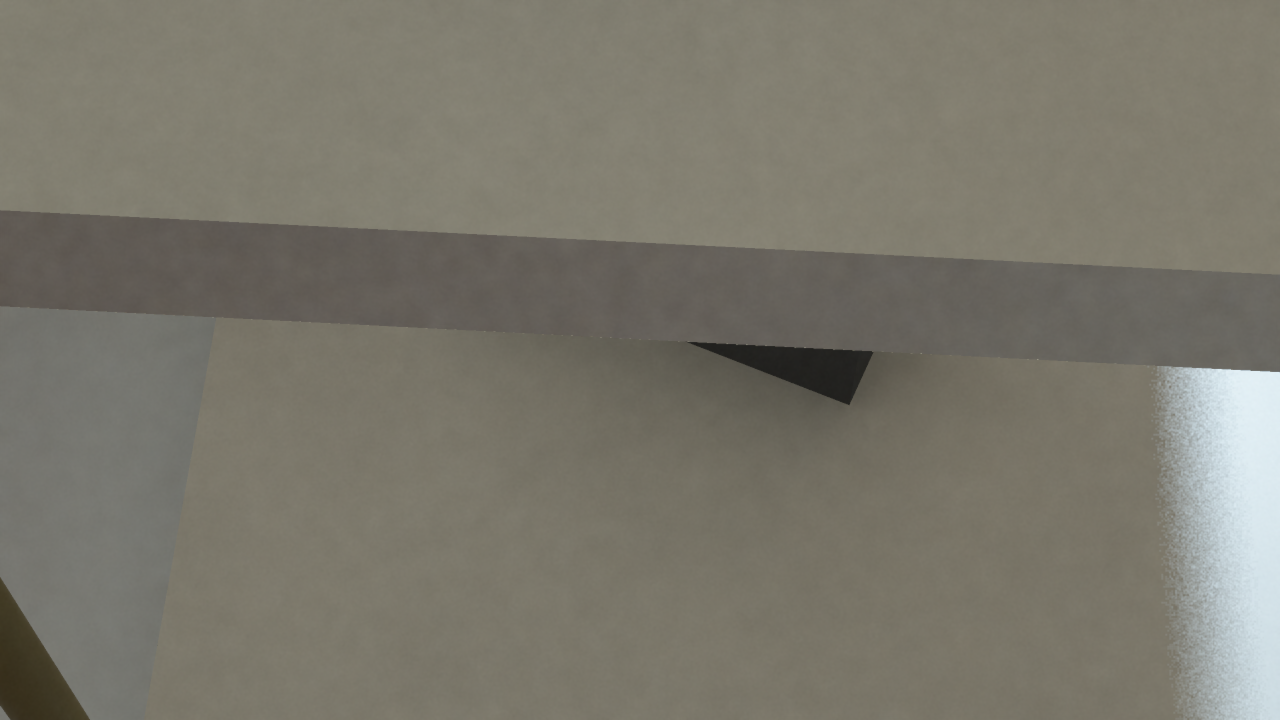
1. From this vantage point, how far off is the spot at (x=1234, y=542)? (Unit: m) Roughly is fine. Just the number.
0.38
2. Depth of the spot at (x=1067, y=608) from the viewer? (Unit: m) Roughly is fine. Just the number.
0.38
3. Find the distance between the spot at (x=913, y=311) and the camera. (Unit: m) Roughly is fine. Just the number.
0.20
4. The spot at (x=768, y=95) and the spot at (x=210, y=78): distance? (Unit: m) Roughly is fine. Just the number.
0.05
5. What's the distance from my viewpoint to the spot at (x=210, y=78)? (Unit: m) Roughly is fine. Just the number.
0.20
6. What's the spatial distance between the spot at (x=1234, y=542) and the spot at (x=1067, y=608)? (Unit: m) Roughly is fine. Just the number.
0.03
